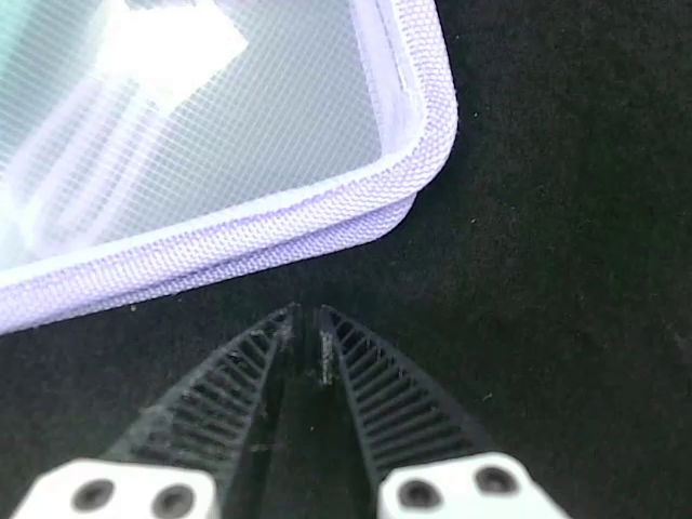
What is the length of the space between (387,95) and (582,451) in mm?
126

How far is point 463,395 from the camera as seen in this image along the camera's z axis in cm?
15.3

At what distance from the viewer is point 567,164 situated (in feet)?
0.52

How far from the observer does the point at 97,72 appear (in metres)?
0.15

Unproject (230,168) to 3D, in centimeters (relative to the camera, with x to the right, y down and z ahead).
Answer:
(-3.3, -2.6, 15.0)

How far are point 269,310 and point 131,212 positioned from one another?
0.05 meters

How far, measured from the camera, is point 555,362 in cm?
15.6

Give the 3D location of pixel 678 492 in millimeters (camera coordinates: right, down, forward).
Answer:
(110, 78, 158)

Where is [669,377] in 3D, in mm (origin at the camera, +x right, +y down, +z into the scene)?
(107, 40, 159)

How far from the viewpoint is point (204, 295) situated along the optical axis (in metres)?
0.15

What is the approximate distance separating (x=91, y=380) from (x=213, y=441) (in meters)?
0.08

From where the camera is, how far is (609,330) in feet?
0.52

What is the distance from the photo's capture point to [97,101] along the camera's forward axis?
0.15 metres

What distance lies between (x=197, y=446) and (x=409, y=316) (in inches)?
3.27

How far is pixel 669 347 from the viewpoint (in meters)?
0.16

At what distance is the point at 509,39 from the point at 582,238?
68 mm

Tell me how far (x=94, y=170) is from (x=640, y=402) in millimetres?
184

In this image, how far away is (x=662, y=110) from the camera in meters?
0.16
